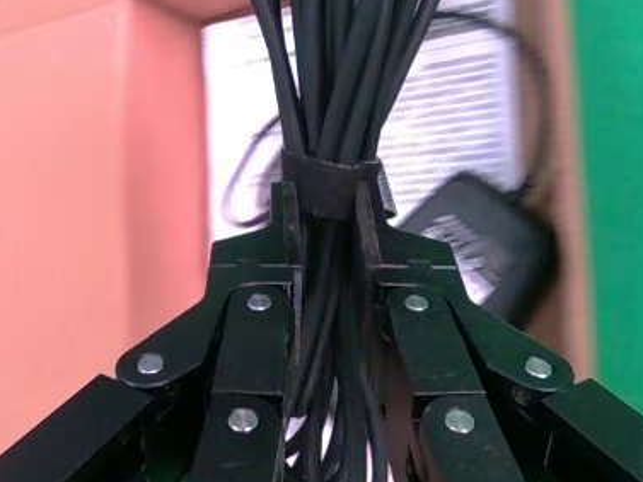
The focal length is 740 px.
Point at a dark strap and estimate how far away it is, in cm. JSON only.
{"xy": [326, 181], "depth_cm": 15.3}
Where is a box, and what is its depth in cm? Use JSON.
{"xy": [19, 177], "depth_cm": 36.8}
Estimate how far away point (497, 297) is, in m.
0.246
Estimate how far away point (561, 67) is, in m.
0.250
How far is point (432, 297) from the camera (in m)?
0.122
